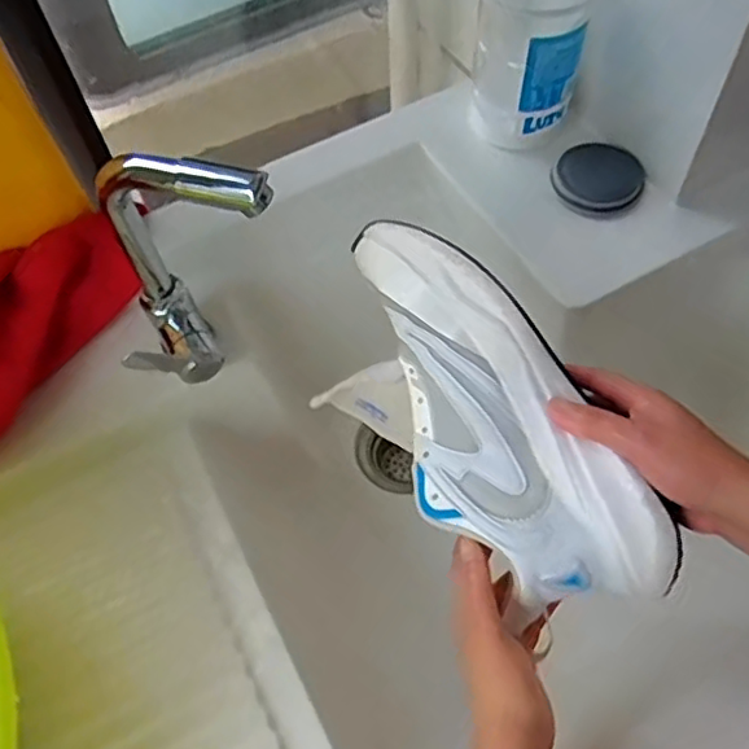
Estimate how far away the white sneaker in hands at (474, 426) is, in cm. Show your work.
Edges: (353, 245), (670, 590)
Actual size ≈ 29.4 cm
Size in pixels = √((670 - 353)² + (590 - 245)²) = 469 px
Focal length ≈ 740 px
Depth = focal length × actual size / size in pixels = 740 × 29.4 / 469 = 46.4 cm
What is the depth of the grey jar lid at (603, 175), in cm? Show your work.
Edges: (550, 177), (646, 177)
Actual size ≈ 9.0 cm
Size in pixels = 646 - 550 = 96 px
Depth = focal length × actual size / size in pixels = 740 × 9.0 / 96 = 69.4 cm
